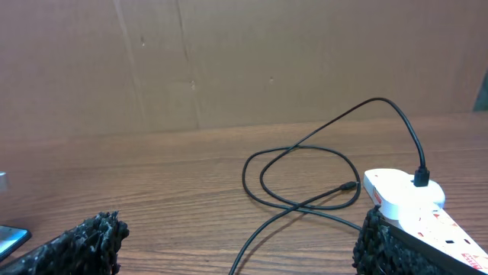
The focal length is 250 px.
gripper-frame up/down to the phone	0.205 meters down.
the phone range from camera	0.351 meters.
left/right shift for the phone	0.327 meters left.
